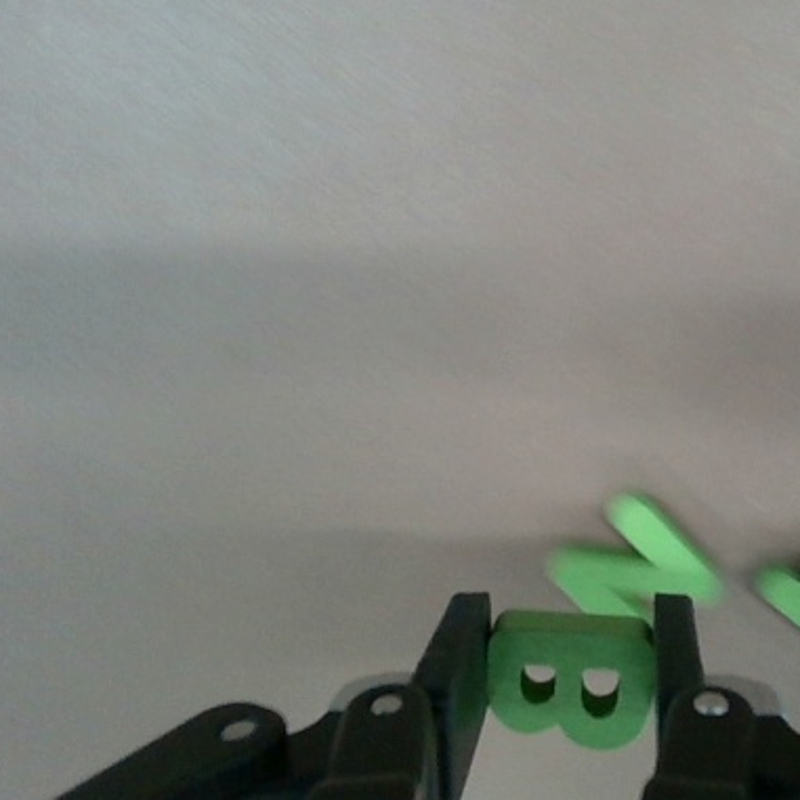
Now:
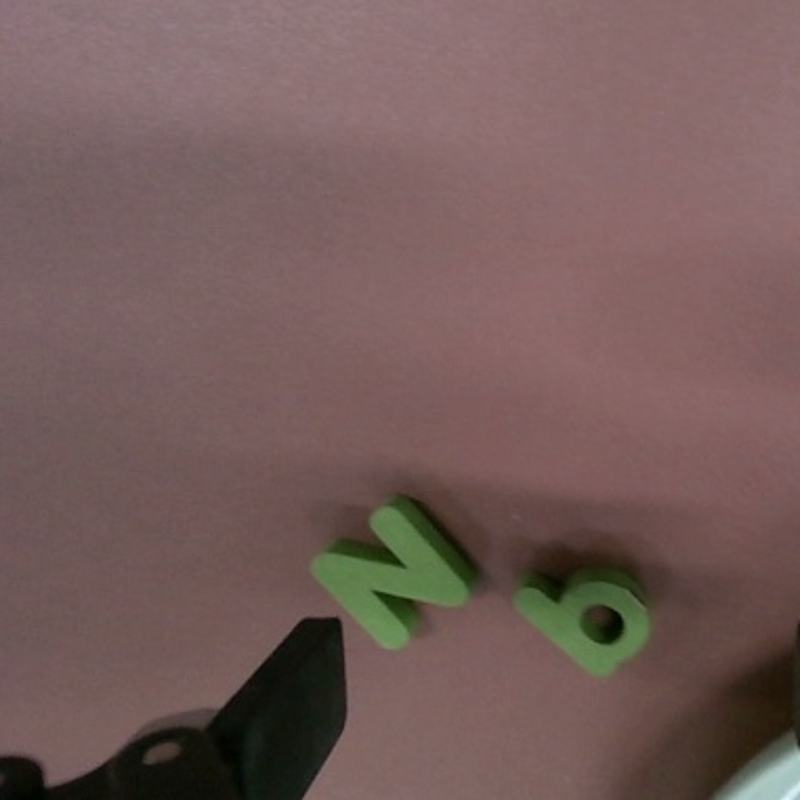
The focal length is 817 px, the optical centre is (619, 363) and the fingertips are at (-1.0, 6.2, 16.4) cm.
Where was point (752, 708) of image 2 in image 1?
out of view
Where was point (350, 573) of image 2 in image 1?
[591, 573]
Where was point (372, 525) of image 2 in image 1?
[614, 524]
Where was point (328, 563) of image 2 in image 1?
[563, 563]
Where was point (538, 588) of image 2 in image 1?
[785, 573]
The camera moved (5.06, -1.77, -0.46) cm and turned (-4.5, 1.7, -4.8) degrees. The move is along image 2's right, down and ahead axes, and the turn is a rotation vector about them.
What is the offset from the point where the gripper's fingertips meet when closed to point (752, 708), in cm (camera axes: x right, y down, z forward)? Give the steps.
Match in image 1: out of view, so can't triangulate
Estimated depth ≈ 21.5 cm
Right of the camera = (x - centre x) × depth / focal length = (752 - 619) × 21.5 / 817 = 3.5 cm
Down from the camera = (y - centre y) × depth / focal length = (708 - 363) × 21.5 / 817 = 9.1 cm
From the fingertips = (right, down, depth) - fingertips = (3.5, 9.1, 21.5) - (-1.0, 6.2, 16.4) = (4.5, 2.9, 5.1) cm
Between the fingers? no
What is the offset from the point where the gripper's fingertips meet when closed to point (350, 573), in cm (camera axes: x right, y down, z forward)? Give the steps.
Match in image 1: (591, 573)
Lens distortion: small
Corrected for the turn = (591, 573) rotated by (4.5, -1.7, 4.8) degrees = (553, 502)
Shift in x = 553 - 350 = 203 px
Pixels from centre = 553 - 619 = -66 px
Depth = (focal length × move right - pixels from centre × move ahead) / shift = (817 × 5.06 - (-66) × (-0.46)) / 203 = (4134.02 - 30.36) / 203 = 4103.66 / 203 = 20.2 cm
Right of the camera = (x - centre x) × depth / focal length = (350 - 619) × 20.2 / 817 = -6.7 cm
Down from the camera = (y - centre y) × depth / focal length = (573 - 363) × 20.2 / 817 = 5.2 cm
From the fingertips = (right, down, depth) - fingertips = (-6.7, 5.2, 20.2) - (-1.0, 6.2, 16.4) = (-5.7, -1.0, 3.8) cm
Between the fingers? no
